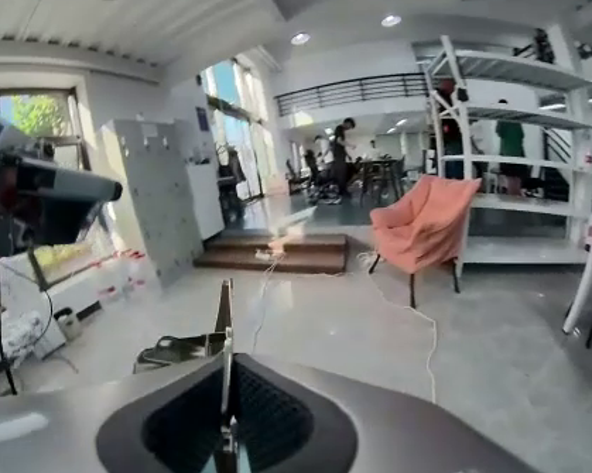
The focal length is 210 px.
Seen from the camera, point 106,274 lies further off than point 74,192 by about five feet.
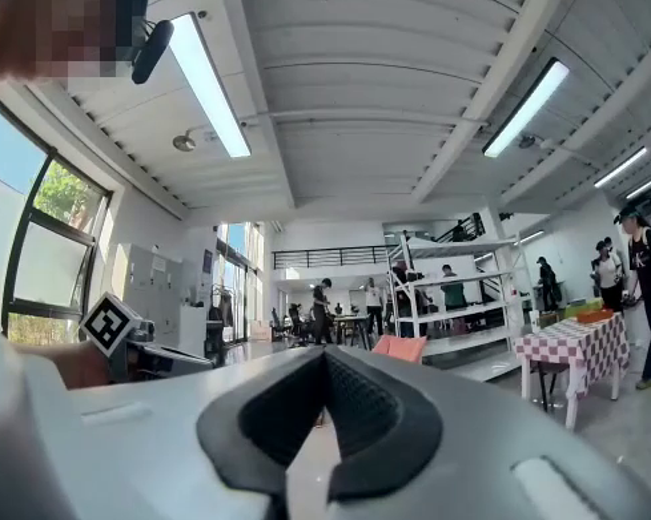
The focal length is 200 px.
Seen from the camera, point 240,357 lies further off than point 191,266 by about four feet.
